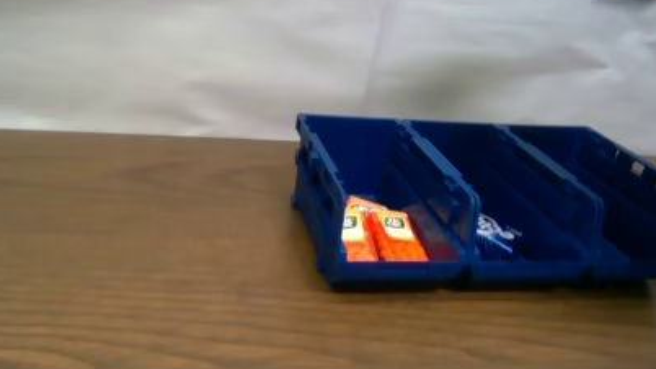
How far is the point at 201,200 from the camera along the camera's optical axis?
18.69 inches

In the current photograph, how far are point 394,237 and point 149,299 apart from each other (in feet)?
0.633

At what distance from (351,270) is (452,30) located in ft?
1.138

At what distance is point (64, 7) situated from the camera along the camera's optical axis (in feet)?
1.641

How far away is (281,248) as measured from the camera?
1.407ft

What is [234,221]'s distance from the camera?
0.453 meters

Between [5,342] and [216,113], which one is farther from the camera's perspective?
[216,113]

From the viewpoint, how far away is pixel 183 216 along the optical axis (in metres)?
0.446

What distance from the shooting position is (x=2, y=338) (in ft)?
0.951

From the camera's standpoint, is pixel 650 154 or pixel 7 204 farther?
pixel 650 154

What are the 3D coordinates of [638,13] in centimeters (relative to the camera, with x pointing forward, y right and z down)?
(65.9, 33.8, -18.7)

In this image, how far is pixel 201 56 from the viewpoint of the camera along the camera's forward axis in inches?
21.86

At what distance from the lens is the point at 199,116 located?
0.585m

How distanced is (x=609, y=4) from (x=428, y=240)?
396 millimetres

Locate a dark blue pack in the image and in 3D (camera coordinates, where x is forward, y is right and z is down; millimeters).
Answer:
(496, 231), at (468, 138, 40)

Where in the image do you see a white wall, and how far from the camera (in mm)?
[57,22], 505 mm

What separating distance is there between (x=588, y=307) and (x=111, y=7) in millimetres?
500

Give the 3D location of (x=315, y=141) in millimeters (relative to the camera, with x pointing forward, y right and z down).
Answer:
(424, -11, -34)

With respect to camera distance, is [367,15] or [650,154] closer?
[367,15]

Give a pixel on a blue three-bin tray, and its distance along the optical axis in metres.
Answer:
[643, 191], 0.492 metres
